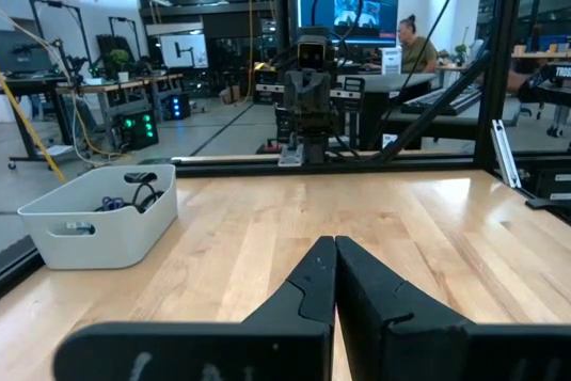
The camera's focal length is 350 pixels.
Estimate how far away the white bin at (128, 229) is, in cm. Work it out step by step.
Physical size ≈ 19.8 cm
Edge pixels: (24, 224), (176, 212)
Size in pixels = √((176 − 24)² + (224 − 212)²) = 152 px
Distance = focal length × physical size ÷ size in pixels = 350 × 19.8 ÷ 152 = 45.6 cm
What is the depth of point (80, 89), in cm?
390.0
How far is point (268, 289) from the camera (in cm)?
38.8
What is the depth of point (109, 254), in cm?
42.2
